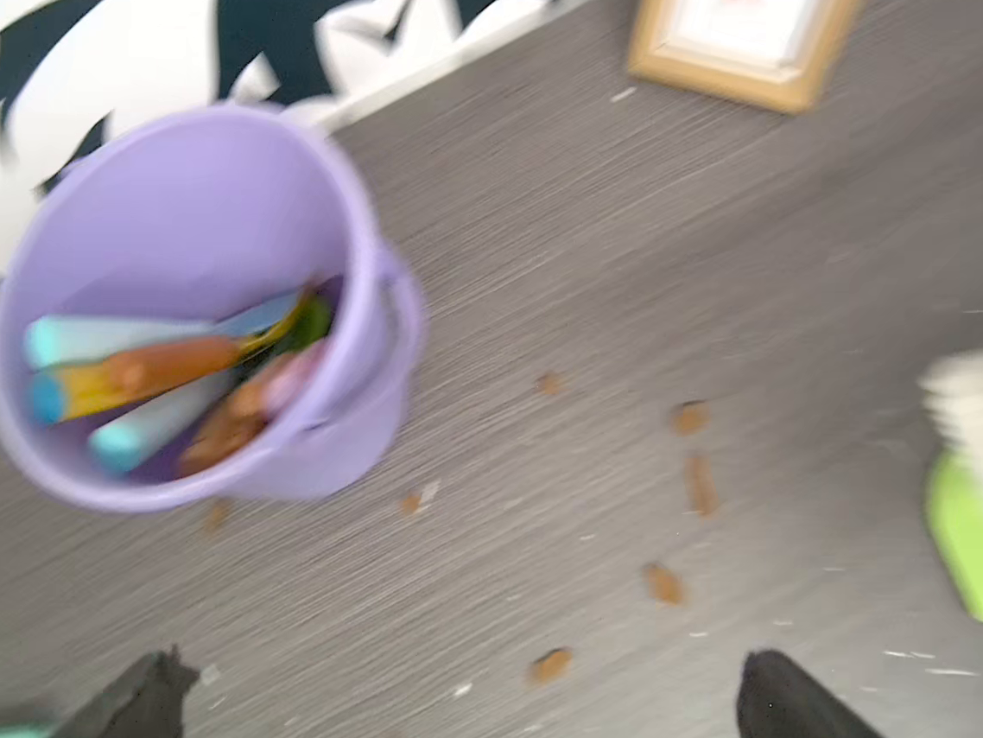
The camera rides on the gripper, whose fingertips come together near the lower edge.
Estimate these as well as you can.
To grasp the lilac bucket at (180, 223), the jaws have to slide left.
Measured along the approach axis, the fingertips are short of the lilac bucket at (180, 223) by 305 millimeters.
